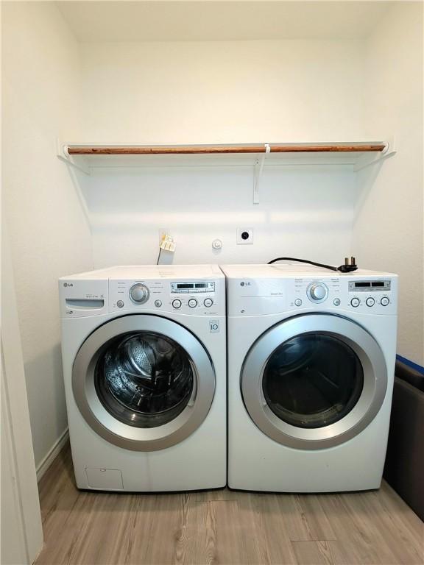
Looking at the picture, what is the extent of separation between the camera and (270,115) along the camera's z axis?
1.54m

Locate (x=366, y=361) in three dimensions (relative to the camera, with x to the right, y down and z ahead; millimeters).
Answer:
(577, 296, 941)

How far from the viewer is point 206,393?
943mm

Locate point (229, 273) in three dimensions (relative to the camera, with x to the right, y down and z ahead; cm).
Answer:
(7, -4, 102)

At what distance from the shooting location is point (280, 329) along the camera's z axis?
903mm

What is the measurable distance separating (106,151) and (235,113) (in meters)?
0.81

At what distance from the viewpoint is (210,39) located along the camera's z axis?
147 cm

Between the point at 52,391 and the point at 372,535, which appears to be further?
the point at 52,391

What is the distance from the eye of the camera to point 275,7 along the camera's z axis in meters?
1.28

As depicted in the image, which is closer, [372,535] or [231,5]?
[372,535]

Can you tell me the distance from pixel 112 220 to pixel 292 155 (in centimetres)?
117

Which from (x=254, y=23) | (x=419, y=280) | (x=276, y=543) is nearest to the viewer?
(x=276, y=543)

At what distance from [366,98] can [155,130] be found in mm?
1279

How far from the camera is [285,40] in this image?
1.49 metres

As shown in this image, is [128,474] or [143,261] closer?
[128,474]

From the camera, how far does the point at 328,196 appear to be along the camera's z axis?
63.2 inches

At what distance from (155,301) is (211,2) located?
1.51 metres

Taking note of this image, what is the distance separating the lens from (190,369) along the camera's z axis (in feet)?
3.31

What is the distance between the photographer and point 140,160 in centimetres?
153

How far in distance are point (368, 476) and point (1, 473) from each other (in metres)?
1.29

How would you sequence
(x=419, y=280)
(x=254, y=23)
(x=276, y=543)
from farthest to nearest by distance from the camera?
1. (x=254, y=23)
2. (x=419, y=280)
3. (x=276, y=543)

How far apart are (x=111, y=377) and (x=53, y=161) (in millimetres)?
1079

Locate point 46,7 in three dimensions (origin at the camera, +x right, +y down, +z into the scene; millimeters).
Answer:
(-785, -1306, 1195)
